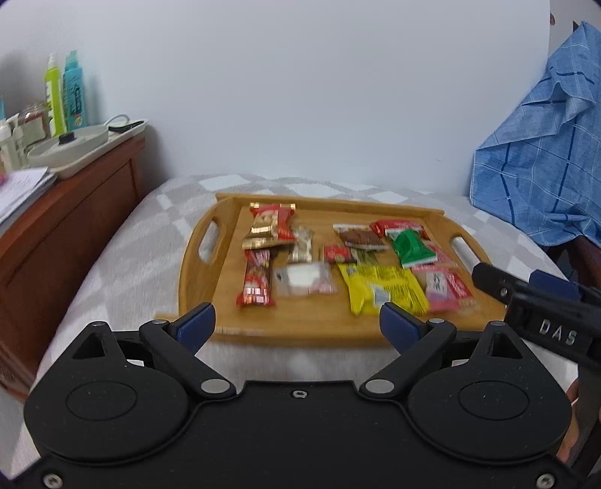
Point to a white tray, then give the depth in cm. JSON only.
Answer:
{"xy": [79, 145], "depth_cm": 31.7}

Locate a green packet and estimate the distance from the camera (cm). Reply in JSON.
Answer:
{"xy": [411, 248], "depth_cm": 32.6}

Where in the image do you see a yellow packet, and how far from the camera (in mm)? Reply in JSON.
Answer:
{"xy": [383, 290], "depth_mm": 269}

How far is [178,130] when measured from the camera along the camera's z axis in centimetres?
56.8

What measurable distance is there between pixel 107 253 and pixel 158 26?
48.5 cm

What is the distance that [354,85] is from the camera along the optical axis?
0.535 meters

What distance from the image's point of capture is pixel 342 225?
0.397m

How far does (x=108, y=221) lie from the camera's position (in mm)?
408

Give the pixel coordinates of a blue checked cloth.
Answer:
(537,150)

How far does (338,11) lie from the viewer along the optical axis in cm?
43.7

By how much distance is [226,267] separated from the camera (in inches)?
12.30

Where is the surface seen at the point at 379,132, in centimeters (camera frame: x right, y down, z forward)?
(18.3, -23.9, 59.7)

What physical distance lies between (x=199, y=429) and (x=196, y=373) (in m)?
0.020

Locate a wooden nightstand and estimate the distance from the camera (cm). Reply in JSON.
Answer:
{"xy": [67, 226], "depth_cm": 29.2}

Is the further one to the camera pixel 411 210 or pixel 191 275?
pixel 411 210

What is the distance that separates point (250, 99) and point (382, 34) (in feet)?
1.062

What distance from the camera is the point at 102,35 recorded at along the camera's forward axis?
0.400 m

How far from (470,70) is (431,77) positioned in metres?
0.121

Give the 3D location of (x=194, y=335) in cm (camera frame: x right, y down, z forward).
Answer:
(-4.6, 4.3, 11.2)

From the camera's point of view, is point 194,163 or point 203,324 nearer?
point 203,324

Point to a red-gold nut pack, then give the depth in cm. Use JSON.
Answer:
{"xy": [270, 226], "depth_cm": 34.0}

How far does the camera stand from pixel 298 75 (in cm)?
52.0

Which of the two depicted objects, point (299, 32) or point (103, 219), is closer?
point (103, 219)
